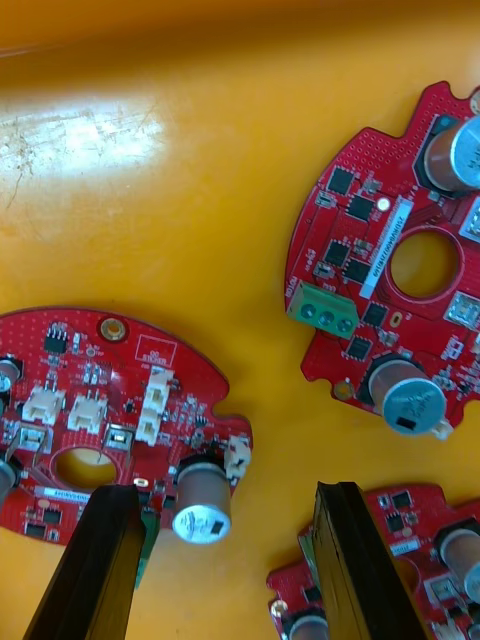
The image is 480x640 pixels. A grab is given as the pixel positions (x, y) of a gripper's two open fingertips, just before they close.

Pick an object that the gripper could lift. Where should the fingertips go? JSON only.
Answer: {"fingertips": [[65, 444], [75, 360]]}

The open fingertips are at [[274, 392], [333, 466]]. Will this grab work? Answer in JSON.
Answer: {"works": false, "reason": "misses"}

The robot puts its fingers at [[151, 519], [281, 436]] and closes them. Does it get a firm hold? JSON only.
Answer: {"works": true}

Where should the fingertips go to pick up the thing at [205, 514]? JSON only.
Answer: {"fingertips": [[164, 439], [253, 517]]}

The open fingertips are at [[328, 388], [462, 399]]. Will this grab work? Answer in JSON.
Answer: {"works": true}

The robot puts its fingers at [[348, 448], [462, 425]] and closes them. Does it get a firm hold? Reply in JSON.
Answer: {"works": false, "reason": "slips"}

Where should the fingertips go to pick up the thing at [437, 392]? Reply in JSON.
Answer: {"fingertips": [[342, 426], [454, 346]]}

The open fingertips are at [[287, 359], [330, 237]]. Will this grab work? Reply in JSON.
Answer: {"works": true}

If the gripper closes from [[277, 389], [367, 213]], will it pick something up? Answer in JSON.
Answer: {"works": true}

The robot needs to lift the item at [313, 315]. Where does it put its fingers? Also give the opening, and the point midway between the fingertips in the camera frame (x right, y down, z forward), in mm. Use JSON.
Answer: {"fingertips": [[301, 355], [339, 248]], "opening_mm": 32, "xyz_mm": [25, -2, 108]}

